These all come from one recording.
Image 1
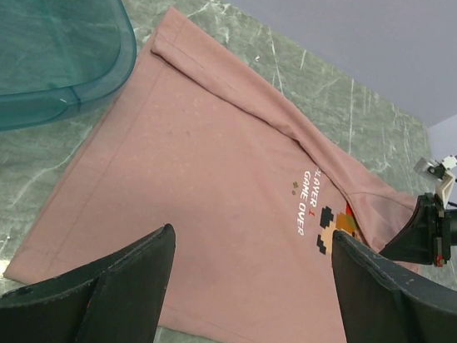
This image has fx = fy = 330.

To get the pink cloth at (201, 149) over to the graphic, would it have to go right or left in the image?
Right

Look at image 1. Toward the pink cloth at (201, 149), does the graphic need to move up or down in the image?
Up

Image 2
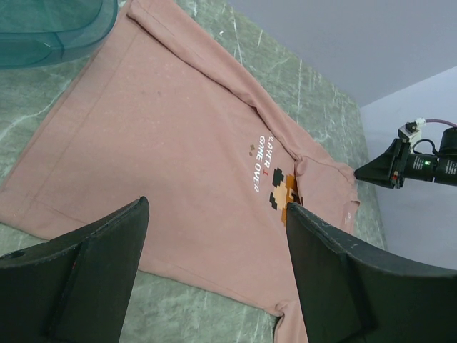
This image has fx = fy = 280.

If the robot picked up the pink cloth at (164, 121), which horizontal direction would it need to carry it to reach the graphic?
Right

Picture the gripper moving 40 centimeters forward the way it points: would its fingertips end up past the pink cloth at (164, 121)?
Yes

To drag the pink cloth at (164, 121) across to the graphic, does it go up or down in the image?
Down

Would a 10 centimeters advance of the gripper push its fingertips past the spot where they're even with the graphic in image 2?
No

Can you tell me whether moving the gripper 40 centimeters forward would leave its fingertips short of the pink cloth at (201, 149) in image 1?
No

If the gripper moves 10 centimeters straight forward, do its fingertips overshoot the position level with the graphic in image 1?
No

